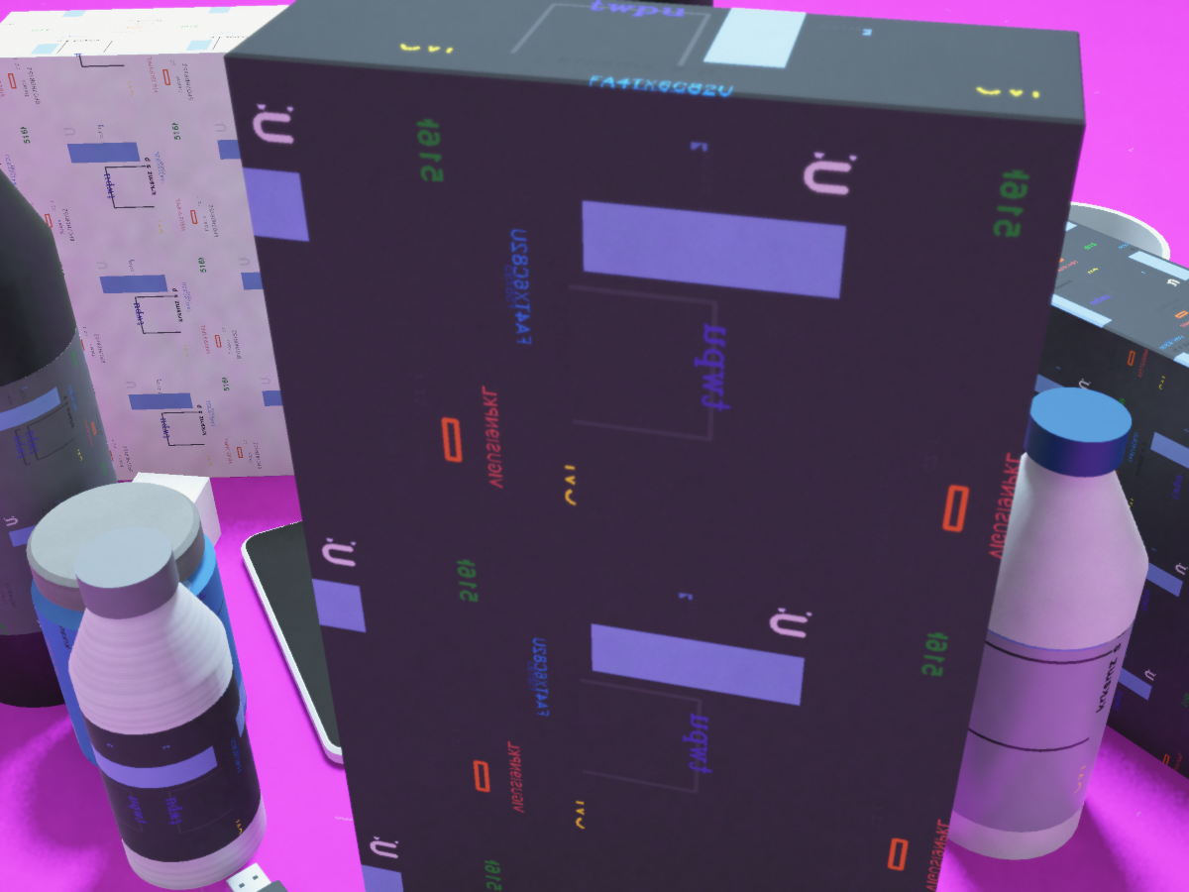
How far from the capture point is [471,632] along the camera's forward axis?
1.300 feet

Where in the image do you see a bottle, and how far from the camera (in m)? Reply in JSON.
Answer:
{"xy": [1052, 632], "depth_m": 0.444}

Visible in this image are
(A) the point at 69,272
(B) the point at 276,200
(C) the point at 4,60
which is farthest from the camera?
(A) the point at 69,272

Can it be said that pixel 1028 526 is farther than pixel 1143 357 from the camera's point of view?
No

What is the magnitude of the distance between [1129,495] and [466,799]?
0.846 ft

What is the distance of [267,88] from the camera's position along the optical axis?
12.38 inches

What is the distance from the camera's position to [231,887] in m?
0.495

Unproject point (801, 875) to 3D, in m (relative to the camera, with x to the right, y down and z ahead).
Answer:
(0.061, 0.127, 0.420)

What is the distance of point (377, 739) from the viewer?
433 millimetres

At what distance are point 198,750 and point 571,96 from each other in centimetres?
27.5

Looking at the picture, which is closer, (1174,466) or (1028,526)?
(1028,526)

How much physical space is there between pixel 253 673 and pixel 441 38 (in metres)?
0.347

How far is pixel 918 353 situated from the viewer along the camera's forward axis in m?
0.312

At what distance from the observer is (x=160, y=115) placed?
1.946 ft

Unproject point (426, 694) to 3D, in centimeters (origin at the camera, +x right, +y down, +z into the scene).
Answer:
(-4.9, 7.3, 41.5)

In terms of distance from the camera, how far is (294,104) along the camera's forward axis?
12.40 inches

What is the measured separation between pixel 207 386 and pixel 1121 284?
1.336 feet

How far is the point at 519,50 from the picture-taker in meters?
0.311
